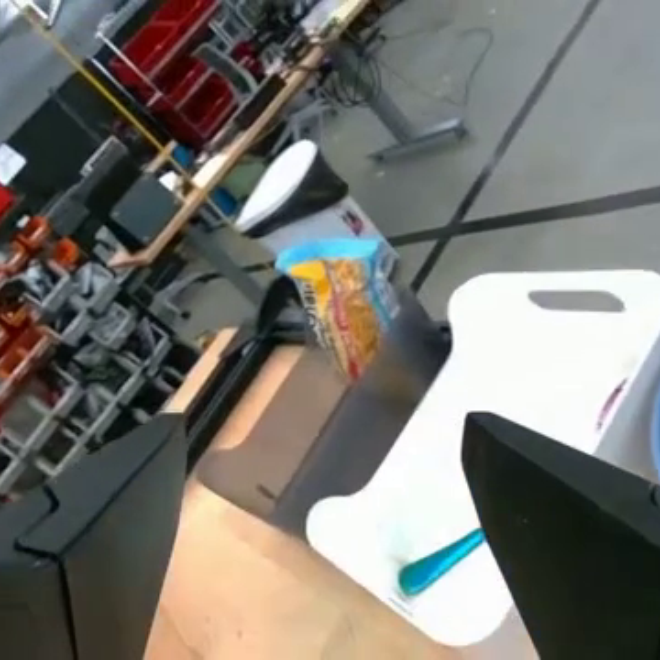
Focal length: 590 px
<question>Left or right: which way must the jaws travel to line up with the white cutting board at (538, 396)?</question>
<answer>right</answer>
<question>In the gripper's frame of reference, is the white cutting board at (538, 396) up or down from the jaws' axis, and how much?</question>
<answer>down: 114 mm</answer>
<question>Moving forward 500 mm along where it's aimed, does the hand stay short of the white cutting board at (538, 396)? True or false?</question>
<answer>false</answer>
